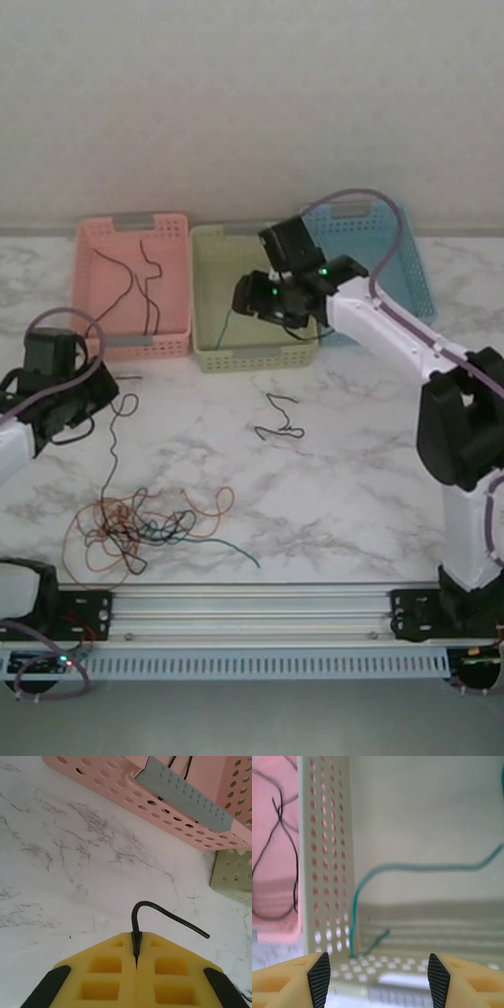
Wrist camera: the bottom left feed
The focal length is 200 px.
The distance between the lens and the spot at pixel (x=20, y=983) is 16.2cm.
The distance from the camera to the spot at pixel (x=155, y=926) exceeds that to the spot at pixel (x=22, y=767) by 5.4cm.
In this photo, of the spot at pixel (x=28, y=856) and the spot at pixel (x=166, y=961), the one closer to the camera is the spot at pixel (x=166, y=961).
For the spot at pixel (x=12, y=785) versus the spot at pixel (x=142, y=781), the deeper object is the spot at pixel (x=12, y=785).
